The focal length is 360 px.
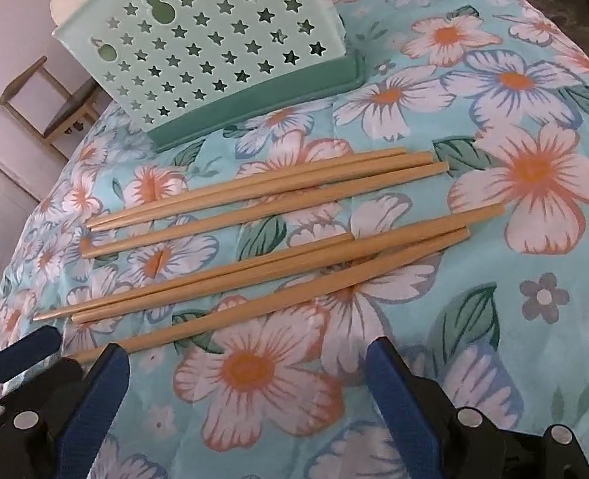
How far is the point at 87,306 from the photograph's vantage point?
0.198 metres

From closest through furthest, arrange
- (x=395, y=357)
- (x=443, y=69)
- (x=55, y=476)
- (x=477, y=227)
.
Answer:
(x=55, y=476) → (x=395, y=357) → (x=477, y=227) → (x=443, y=69)

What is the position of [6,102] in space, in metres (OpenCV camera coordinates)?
(-1.287, -0.662, 1.165)

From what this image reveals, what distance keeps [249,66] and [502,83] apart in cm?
15.9

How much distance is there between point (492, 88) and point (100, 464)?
26.3 cm

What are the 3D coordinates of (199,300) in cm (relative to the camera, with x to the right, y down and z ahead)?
(-4.5, 2.9, 16.7)

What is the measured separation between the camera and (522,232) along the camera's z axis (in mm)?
116

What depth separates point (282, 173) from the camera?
0.620 ft

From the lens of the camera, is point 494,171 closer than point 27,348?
Yes

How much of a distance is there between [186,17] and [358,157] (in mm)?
142

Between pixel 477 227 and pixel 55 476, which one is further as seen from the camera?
pixel 477 227

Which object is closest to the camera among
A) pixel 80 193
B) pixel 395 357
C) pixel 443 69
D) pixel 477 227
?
pixel 395 357

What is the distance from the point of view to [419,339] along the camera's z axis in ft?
0.373

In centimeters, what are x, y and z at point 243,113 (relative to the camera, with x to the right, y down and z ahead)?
(-3.5, -9.2, 24.8)

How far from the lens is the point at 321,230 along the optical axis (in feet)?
0.526

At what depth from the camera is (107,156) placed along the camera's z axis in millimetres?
305

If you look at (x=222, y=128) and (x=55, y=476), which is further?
(x=222, y=128)

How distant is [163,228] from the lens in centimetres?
21.6

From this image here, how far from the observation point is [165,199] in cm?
22.3

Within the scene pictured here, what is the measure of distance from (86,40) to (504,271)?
28.8 cm

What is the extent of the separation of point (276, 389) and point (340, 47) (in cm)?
19.7

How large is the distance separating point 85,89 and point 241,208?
5.453ft

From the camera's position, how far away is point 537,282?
10.3cm
